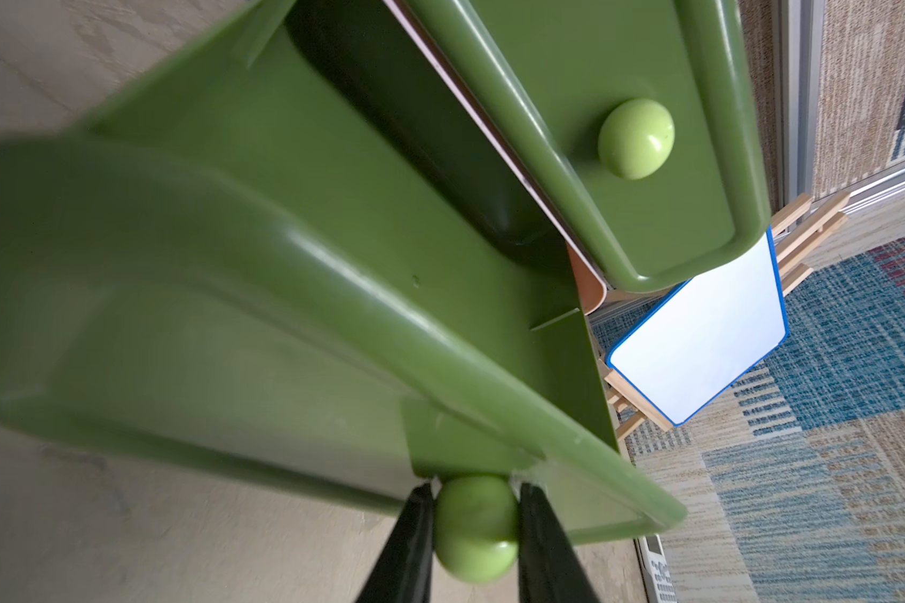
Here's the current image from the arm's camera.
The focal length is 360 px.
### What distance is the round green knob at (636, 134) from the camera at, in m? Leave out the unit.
0.113

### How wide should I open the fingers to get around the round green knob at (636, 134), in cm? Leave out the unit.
2.3

